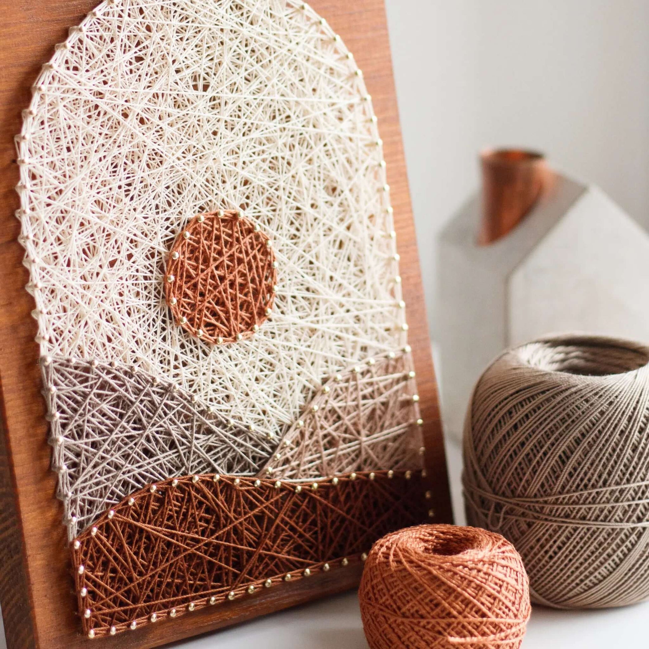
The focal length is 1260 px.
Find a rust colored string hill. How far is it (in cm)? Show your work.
Pixel: (228, 541)
Edge pixels: (77, 577), (422, 494)
Apparent size = sqrt((422 - 77)^2 + (577 - 494)^2) = 355 px
Physical size: about 13.8 cm
Depth = focal length * physical size / apparent size = 1260 * 13.8 / 355 = 49.0 cm
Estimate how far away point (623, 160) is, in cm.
80.6
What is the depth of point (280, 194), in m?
0.493
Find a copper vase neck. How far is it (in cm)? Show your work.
Pixel: (509, 189)
Edge pixels: (487, 244), (524, 150)
Apparent size = sqrt((524 - 487)^2 + (244 - 150)^2) = 101 px
Physical size: about 5.2 cm
Depth = focal length * physical size / apparent size = 1260 * 5.2 / 101 = 64.9 cm
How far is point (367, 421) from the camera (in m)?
0.514
